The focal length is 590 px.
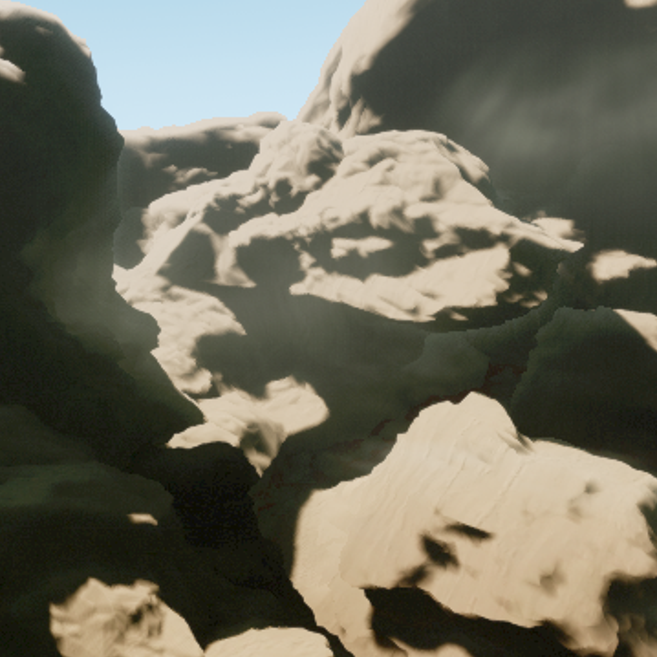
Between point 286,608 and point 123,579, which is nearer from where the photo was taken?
point 123,579

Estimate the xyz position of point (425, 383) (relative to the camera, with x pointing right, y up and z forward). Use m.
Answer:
(9.31, -5.72, 59.80)

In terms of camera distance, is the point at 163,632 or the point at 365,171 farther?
the point at 365,171

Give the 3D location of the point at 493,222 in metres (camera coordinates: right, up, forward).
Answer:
(12.34, 7.90, 48.61)

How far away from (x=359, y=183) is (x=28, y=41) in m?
31.2

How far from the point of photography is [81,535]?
17.4 metres

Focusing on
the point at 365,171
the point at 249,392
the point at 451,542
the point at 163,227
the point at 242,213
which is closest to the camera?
the point at 451,542

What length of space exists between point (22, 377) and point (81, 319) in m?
5.82

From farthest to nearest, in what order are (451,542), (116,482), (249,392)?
(249,392) > (451,542) > (116,482)

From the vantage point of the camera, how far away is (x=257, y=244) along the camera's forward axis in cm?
5758

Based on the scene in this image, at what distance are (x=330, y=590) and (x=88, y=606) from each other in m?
20.2

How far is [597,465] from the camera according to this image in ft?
118

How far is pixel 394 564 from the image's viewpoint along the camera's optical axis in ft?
98.5

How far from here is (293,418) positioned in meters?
48.2

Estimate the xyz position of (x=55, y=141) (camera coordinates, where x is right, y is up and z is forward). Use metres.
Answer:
(-14.34, 9.66, 30.27)

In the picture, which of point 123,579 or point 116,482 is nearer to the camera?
point 123,579

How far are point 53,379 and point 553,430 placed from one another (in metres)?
39.5

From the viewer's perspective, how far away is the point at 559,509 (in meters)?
31.0

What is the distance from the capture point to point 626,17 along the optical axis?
280 ft

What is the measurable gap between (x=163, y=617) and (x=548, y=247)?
40493 millimetres

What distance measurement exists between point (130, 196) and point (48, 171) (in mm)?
52157

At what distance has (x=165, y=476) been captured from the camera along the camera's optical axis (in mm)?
27012

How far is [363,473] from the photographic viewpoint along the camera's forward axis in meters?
48.2
